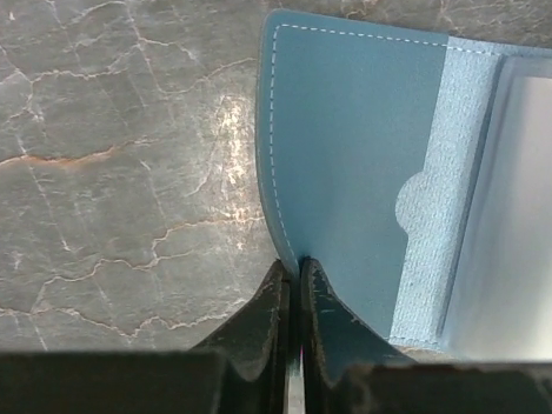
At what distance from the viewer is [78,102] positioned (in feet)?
0.518

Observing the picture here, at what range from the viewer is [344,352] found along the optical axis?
77 millimetres

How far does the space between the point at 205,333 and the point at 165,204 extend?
0.165ft

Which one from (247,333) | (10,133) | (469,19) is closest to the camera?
(247,333)

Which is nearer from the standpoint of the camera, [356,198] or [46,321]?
[356,198]

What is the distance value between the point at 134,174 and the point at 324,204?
0.066m

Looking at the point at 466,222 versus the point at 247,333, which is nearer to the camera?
the point at 247,333

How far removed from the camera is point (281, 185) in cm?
15.4

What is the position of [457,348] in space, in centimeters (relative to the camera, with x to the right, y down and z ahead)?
(6.4, 5.0, 15.8)

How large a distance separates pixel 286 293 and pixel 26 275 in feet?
0.374

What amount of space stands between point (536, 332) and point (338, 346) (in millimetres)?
103

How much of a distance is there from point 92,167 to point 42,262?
42 millimetres

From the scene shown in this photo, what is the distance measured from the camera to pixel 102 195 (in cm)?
16.4

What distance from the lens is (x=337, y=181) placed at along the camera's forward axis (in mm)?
151

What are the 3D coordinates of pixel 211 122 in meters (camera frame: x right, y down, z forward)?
(-0.021, -0.028, 0.154)

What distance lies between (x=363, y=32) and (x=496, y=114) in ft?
0.161

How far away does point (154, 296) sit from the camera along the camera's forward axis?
0.171 meters

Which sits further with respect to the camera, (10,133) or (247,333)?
(10,133)

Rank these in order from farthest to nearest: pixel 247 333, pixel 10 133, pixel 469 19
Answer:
1. pixel 10 133
2. pixel 469 19
3. pixel 247 333

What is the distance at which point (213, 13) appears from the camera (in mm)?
146

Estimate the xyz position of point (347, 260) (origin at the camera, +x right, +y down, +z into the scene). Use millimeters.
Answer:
(25, 18, 157)

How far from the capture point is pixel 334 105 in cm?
14.6

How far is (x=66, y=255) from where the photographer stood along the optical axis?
17.2 cm
